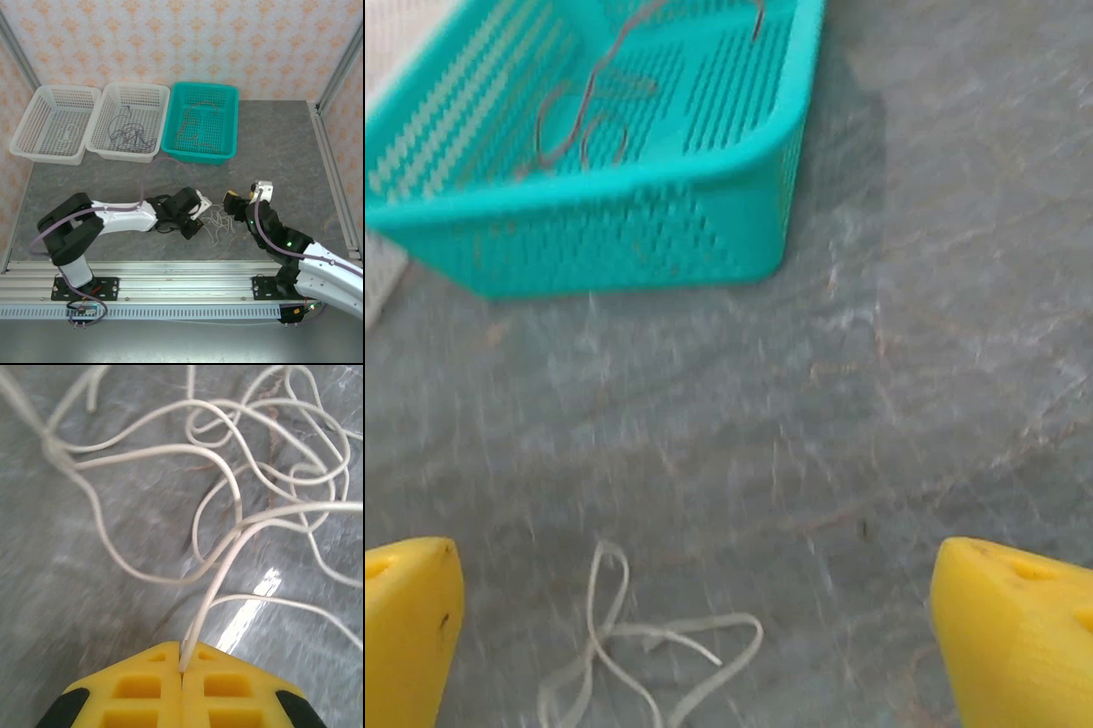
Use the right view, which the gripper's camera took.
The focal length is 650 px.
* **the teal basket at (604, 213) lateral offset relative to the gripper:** Left by 3.9 cm
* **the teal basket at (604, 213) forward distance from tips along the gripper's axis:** 20.5 cm
